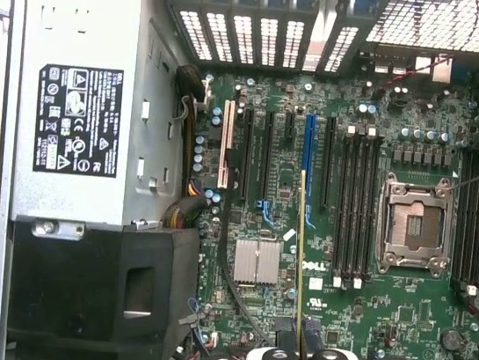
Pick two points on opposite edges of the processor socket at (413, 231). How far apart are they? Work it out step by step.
Physical size ≈ 8.2 cm
Endpoints: (411, 265), (417, 185)
Apparent size = √((417 - 411)² + (265 - 185)²) = 80 px
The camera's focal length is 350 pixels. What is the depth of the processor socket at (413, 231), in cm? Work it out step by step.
Distance from the camera = focal length × physical size / apparent size = 350 × 8.2 / 80 = 35.9 cm
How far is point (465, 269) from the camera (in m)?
0.35
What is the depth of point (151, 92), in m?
0.24
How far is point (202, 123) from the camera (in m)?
0.35
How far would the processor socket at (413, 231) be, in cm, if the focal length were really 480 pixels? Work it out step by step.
Distance from the camera = focal length × physical size / apparent size = 480 × 8.2 / 80 = 49.2 cm
